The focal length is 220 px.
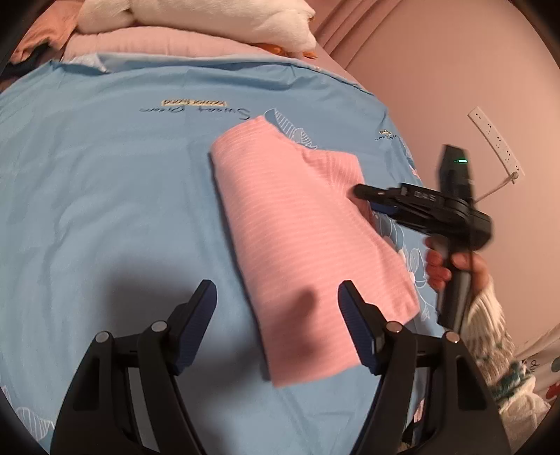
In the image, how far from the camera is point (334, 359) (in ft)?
0.448

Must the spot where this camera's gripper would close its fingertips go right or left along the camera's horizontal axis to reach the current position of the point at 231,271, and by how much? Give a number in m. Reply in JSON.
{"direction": "left", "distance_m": 0.042}

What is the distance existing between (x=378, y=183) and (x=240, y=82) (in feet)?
1.166

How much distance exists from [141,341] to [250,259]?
0.117m

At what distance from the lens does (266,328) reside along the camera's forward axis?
0.154 m

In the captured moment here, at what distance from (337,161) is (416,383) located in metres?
0.332

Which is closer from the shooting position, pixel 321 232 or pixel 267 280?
pixel 267 280

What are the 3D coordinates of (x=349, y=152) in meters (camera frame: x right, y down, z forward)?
(0.148, -0.166, 0.429)

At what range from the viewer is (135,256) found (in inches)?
5.63

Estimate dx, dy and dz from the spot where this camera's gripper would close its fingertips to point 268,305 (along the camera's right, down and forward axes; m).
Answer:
(-0.009, 0.023, 0.026)

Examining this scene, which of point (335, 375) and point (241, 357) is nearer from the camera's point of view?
point (241, 357)

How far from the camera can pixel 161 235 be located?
163 millimetres

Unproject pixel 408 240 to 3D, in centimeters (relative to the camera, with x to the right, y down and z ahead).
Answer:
(25.1, 2.3, 37.2)

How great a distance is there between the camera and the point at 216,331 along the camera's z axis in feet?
0.484

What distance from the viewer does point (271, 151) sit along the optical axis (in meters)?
0.212

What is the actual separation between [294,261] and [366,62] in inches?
62.32

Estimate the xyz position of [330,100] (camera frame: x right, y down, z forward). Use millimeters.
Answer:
(128, -334, 479)

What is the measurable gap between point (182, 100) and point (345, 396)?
17.28 inches

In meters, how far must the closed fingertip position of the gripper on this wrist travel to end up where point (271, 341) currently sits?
0.057

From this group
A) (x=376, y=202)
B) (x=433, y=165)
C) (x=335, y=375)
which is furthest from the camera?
(x=433, y=165)

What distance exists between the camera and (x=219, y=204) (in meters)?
0.213

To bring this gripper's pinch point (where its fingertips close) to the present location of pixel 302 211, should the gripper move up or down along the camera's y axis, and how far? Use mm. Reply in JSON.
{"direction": "up", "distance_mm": 50}

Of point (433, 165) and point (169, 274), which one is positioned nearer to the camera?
point (169, 274)

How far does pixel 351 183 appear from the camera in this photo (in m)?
0.259

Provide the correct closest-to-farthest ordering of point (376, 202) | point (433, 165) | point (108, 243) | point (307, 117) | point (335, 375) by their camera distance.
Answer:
point (108, 243) → point (335, 375) → point (376, 202) → point (307, 117) → point (433, 165)

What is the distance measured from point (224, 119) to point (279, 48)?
0.340 m

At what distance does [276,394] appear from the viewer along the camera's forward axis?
138mm
